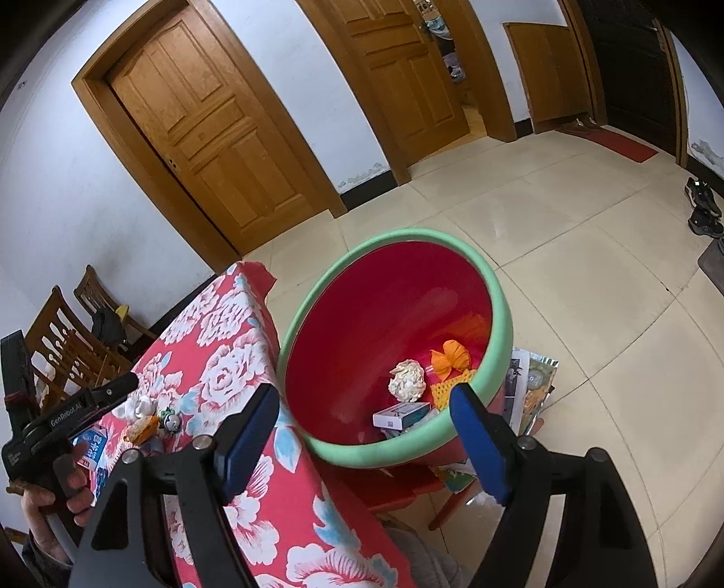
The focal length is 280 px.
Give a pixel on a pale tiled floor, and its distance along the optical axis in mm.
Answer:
[588,281], 679 mm

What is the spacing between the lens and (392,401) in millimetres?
443

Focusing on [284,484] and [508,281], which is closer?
[284,484]

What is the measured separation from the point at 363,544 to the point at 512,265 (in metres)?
0.960

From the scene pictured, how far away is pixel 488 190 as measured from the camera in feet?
3.935

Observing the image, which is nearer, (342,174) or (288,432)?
(288,432)

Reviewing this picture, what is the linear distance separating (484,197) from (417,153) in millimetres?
807

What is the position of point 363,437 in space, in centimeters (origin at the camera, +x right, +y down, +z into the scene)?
(0.1, 16.6, 35.1)

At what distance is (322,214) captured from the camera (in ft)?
5.880

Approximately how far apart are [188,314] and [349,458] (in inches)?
15.82

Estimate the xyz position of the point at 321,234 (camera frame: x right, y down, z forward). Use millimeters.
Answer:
(-251, -483, 1619)

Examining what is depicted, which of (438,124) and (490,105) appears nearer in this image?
(490,105)

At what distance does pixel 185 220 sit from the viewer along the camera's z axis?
4.817ft

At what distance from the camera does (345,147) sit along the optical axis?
54.10 inches

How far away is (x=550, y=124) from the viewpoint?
134.7 cm

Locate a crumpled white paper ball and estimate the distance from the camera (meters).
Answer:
(407, 380), 0.428 meters

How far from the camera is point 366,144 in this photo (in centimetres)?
138.4

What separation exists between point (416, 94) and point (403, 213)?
1022 mm

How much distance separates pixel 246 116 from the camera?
1.271m
